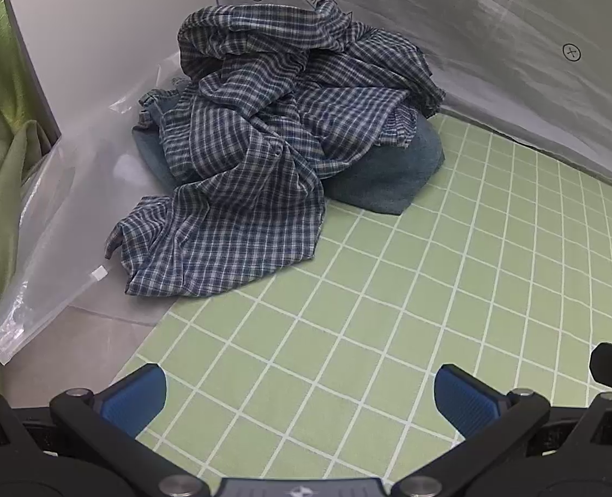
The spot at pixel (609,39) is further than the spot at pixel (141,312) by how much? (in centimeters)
approx. 6.1 centimetres

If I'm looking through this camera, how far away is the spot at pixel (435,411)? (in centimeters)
approx. 27.7 centimetres

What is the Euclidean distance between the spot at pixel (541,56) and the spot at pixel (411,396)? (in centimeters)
approx. 51.4 centimetres

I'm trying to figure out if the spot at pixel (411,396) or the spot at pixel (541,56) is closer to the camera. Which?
the spot at pixel (411,396)

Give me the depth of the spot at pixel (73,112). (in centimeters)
approx. 43.5 centimetres

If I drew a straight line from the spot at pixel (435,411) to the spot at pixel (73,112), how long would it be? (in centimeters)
approx. 51.3 centimetres

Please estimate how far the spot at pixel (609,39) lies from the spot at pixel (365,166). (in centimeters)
approx. 41.9 centimetres

